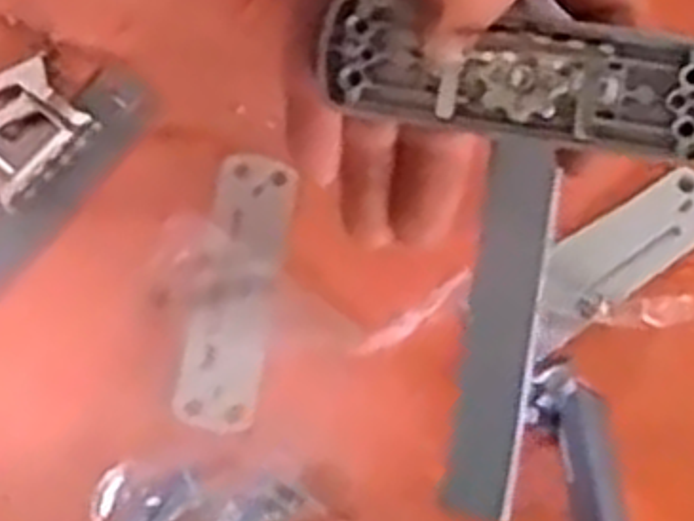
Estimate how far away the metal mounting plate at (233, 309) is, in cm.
47.8
